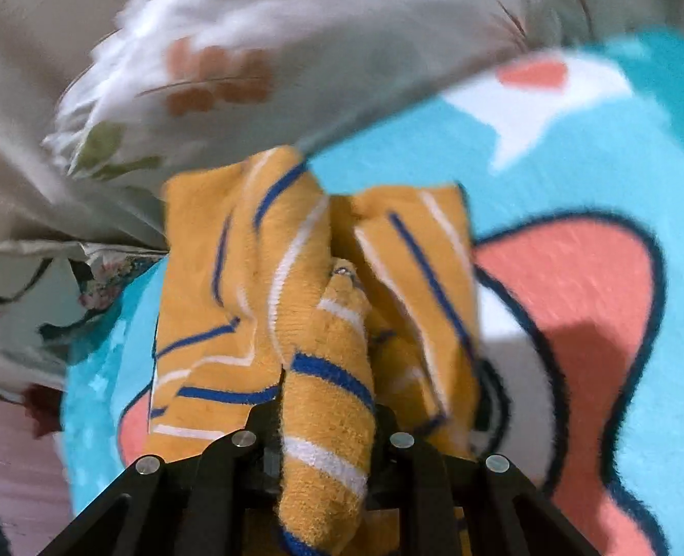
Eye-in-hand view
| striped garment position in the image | x=323, y=404 |
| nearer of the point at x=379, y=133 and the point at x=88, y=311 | The point at x=379, y=133 |
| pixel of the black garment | Not in the image |
